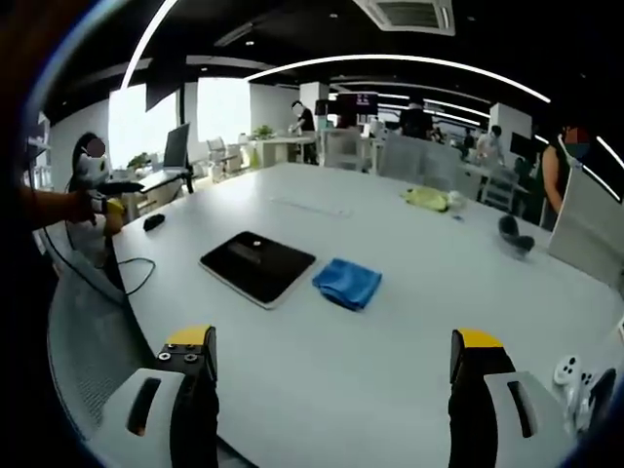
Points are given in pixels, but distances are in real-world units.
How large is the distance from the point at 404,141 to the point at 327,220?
0.794 m

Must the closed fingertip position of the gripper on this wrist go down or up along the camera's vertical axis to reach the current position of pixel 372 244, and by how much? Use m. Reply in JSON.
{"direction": "up", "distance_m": 0.040}

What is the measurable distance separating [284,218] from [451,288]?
18.78 inches

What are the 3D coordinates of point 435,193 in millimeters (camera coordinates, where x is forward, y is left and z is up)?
(844, -515, 206)

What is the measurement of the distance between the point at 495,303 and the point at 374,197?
23.52 inches

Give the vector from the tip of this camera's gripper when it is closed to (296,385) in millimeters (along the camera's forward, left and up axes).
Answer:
(76, 45, -126)

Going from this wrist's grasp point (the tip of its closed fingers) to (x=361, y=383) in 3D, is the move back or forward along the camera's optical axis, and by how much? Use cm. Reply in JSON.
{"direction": "forward", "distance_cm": 7.8}

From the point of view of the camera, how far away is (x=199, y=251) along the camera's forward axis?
44.1cm

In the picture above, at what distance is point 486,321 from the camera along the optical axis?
267 millimetres

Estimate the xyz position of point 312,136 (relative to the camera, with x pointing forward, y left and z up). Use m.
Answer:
(4.543, 0.288, 2.460)

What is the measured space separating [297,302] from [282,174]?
0.935 meters

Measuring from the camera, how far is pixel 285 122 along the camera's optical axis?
235.97 inches

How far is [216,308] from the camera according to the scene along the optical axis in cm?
30.0

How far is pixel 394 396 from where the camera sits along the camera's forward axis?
18.6cm

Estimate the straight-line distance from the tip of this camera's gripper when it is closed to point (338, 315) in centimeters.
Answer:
19.0

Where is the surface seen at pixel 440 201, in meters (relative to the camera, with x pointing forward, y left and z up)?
(0.758, -0.485, 0.153)

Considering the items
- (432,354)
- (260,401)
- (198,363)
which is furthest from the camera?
(432,354)

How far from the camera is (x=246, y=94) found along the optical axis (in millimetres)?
4553

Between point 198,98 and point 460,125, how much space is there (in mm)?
7068

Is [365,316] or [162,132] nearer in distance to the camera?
[365,316]

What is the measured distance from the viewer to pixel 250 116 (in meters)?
4.949

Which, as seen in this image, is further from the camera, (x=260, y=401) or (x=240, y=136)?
(x=240, y=136)

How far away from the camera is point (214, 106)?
3.977 meters

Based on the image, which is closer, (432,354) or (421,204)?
(432,354)

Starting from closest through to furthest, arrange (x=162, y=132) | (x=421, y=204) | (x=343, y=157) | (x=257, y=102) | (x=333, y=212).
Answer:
(x=333, y=212)
(x=421, y=204)
(x=343, y=157)
(x=162, y=132)
(x=257, y=102)

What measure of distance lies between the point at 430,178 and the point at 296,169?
78.9cm

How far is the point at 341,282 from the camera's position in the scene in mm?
349
